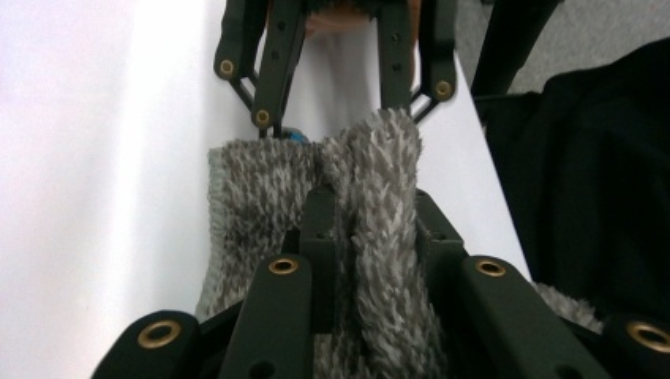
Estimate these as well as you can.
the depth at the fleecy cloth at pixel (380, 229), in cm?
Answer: approximately 8 centimetres
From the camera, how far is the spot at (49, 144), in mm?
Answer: approximately 197 millimetres
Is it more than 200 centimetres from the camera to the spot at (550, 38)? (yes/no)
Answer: no
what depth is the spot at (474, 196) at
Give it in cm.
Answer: approximately 19 centimetres
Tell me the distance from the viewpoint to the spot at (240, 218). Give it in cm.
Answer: approximately 10 centimetres
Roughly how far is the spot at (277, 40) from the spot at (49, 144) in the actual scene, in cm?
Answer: approximately 16 centimetres
